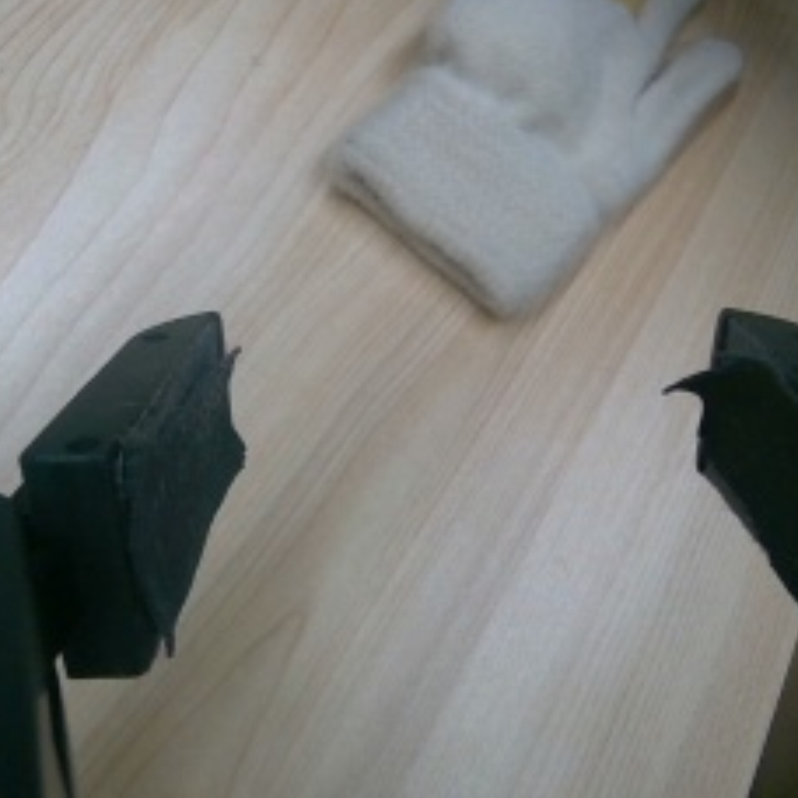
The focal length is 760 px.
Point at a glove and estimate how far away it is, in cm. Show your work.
Position in the image: (523, 138)
Endpoints: (443, 11), (650, 183)
Size in the image = √((650 − 443)² + (183 − 11)²) = 269 px
True size ≈ 9.1 cm
Distance from the camera = focal length × true size ÷ size in the image = 760 × 9.1 ÷ 269 = 25.7 cm
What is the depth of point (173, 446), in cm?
8.4
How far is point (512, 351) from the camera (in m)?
0.23
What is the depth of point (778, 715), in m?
0.23
